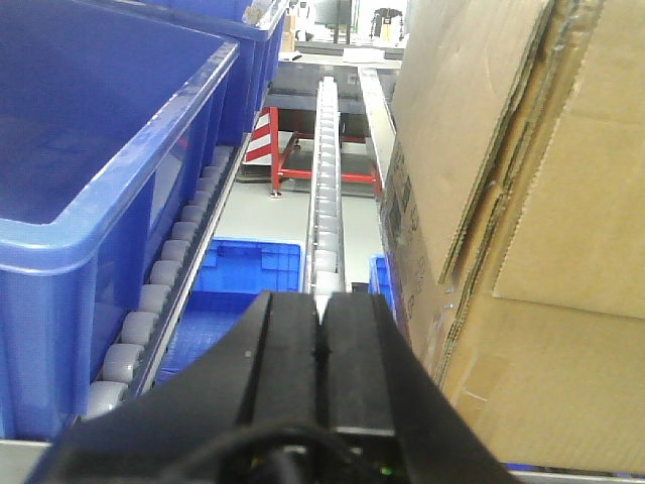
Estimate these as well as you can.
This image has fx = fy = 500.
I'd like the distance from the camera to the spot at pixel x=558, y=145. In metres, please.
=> 0.197 metres
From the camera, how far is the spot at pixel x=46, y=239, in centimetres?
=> 20.1 centimetres
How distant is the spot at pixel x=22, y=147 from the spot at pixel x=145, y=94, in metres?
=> 0.147 metres
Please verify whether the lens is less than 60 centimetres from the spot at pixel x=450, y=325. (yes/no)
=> yes
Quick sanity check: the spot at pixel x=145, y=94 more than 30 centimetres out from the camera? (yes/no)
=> yes
